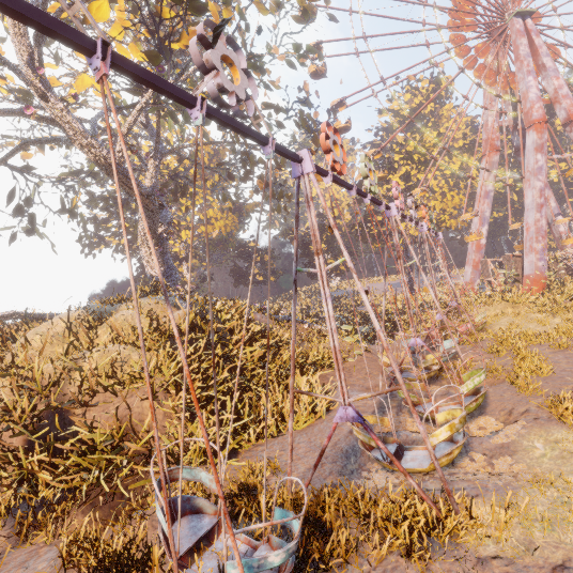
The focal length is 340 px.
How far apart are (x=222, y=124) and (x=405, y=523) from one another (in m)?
5.94

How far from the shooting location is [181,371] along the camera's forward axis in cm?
1057

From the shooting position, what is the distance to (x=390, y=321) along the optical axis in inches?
1122

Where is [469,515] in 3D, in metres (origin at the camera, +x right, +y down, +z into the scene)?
(2.67, 3.32, 4.90)

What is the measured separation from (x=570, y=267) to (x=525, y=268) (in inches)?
266

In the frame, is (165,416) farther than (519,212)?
No

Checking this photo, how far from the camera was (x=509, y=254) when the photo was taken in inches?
1178

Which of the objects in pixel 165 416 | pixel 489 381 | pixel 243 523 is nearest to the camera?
pixel 243 523

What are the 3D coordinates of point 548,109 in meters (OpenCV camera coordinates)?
(41.94, -28.30, 51.12)

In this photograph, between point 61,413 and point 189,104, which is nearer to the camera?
point 189,104

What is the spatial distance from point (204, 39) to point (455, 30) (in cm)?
4231

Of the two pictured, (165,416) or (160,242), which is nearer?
(165,416)

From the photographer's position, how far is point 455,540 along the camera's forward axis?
15.8 ft

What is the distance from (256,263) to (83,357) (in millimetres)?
46054

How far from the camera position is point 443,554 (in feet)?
15.0

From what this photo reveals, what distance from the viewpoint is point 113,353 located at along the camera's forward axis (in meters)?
11.0

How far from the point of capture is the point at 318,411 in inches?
424

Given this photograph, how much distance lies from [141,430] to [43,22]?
816 cm

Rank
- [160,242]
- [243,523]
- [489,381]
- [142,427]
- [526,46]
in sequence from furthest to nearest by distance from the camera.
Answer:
[526,46], [160,242], [489,381], [142,427], [243,523]

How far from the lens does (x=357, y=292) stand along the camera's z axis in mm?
55057

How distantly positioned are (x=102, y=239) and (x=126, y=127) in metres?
37.6

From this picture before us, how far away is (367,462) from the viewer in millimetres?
7949

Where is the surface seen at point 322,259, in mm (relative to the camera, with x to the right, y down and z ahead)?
(633, -481, 5842)
